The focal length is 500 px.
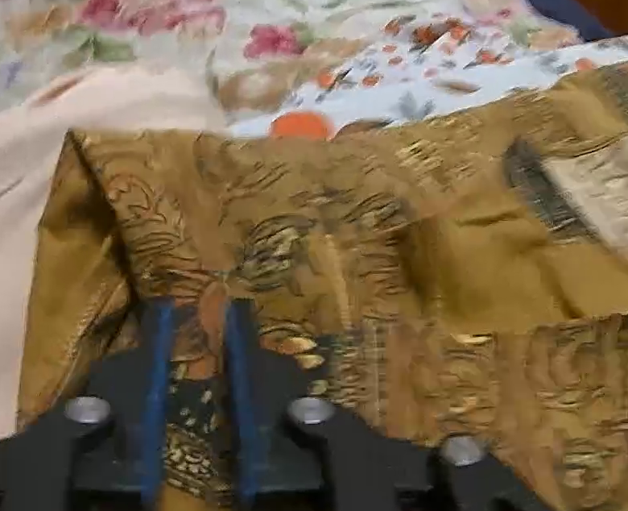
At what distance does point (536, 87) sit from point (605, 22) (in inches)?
57.45

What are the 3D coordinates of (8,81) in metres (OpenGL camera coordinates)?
(-0.485, 0.276, -0.650)

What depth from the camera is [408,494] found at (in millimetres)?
72

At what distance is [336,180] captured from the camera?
163 mm

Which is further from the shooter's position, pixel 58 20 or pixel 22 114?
pixel 58 20

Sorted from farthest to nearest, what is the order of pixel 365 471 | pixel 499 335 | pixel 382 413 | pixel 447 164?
pixel 447 164, pixel 499 335, pixel 382 413, pixel 365 471

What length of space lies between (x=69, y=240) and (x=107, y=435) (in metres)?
0.076

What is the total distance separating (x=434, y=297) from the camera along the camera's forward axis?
0.148 metres

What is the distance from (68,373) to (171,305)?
33mm

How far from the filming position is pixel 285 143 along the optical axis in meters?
0.165

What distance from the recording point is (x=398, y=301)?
14.4cm

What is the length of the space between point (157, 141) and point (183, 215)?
0.028 meters

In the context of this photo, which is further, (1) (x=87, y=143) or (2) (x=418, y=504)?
(1) (x=87, y=143)

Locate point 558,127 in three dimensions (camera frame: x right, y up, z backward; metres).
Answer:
(0.120, 0.055, -0.211)

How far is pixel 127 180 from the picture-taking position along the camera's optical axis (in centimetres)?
13.1

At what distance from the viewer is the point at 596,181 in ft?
0.642

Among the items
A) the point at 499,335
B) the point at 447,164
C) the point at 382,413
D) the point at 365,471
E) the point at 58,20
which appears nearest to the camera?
the point at 365,471

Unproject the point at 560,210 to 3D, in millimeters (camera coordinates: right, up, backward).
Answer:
(101, 14, -183)

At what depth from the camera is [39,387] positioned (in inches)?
4.31

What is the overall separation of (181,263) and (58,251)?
3.9cm

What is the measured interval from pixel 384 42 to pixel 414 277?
2.018 feet

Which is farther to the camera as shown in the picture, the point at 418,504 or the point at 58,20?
the point at 58,20

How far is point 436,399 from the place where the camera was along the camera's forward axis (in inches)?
4.85
